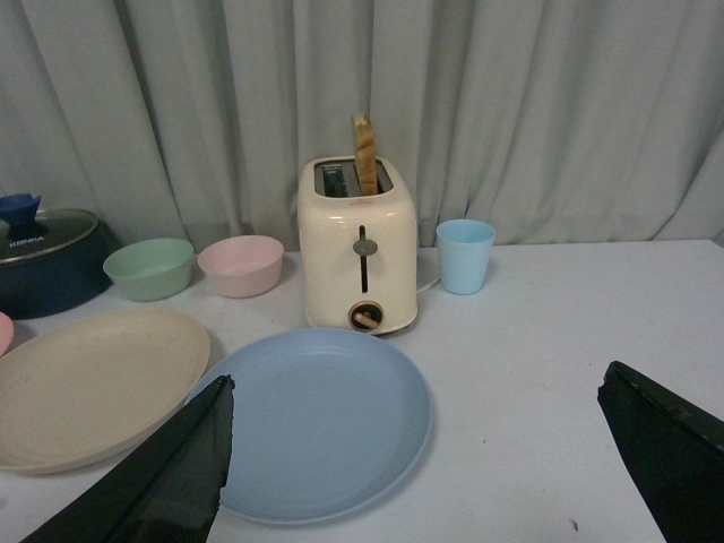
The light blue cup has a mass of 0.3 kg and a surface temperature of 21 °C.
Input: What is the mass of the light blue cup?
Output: The light blue cup has a mass of 0.3 kg.
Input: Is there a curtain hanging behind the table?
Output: Yes, a pale grey curtain.
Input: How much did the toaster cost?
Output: The photo can't tell us what the toaster cost.
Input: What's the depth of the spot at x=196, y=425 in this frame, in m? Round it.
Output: 0.08 meters
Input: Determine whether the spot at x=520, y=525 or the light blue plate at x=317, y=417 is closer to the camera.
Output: the spot at x=520, y=525
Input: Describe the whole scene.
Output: A white table holds a cream toaster with a slice of bread sticking out, a blue plate, a beige plate, green and pink bowls, and a light blue cup. A dark blue pot with a lid sits at the left edge, and a pale curtain hangs behind everything. Two black gripper fingers reach in from the bottom corners.
